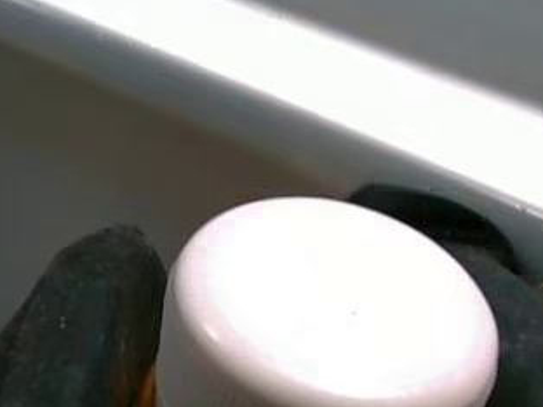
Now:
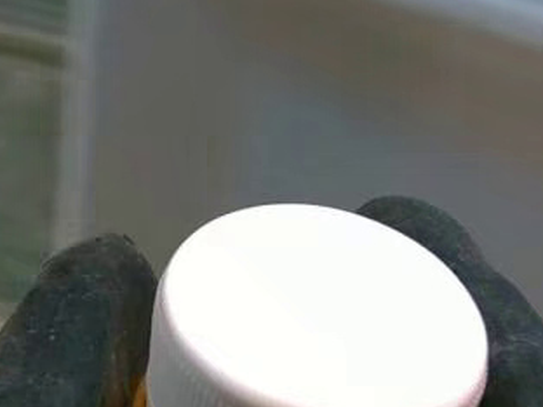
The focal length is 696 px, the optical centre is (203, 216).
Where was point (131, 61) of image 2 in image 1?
out of view
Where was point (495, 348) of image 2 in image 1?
on the gripper
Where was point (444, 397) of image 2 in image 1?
on the gripper
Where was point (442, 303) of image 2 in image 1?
on the gripper
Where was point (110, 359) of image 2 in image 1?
on the gripper
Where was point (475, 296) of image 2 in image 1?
on the gripper
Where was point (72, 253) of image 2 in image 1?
on the gripper
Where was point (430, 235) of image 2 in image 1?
on the gripper
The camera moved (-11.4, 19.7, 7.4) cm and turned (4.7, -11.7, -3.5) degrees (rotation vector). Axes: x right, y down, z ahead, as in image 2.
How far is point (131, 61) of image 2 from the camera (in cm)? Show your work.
In image 1: out of view, so can't triangulate
Estimated depth ≈ 24.5 cm
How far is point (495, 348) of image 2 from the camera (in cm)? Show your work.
In image 1: it moves with the camera, so can't triangulate
Estimated depth ≈ 6.4 cm
